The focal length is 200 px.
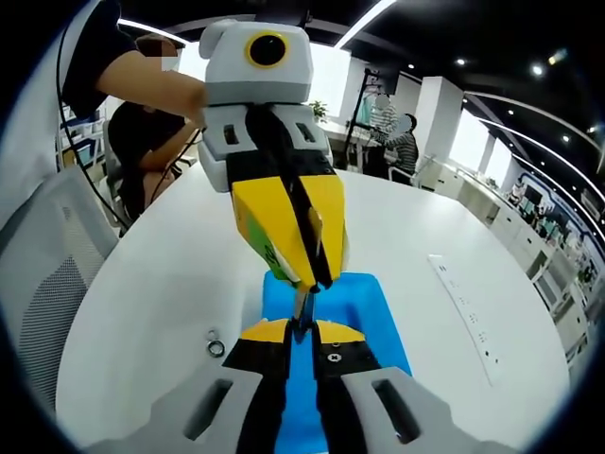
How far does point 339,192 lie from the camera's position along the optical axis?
89 mm

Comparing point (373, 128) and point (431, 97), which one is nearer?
point (373, 128)

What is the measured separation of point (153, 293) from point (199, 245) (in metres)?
0.105

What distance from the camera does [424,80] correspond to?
268.8cm

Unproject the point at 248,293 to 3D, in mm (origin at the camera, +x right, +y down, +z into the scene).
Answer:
(-66, 74, 221)

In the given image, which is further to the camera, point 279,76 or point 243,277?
point 243,277

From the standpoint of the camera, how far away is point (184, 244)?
0.260m

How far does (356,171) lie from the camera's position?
2187 millimetres

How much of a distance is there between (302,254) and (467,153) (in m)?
5.701

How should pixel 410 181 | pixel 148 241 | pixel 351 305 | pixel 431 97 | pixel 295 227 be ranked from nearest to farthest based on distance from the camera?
pixel 295 227, pixel 351 305, pixel 148 241, pixel 410 181, pixel 431 97

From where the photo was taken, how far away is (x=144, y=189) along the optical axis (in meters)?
0.590

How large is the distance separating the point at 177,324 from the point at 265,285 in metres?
0.112

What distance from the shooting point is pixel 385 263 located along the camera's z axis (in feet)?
1.023

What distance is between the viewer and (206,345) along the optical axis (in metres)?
0.157

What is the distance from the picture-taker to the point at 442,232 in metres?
0.458

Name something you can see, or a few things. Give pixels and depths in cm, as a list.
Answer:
- container (370, 312): 19.7 cm

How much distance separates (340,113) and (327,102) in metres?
0.377

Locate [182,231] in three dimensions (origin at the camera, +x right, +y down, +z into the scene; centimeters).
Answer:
(-19.6, 0.0, 28.2)
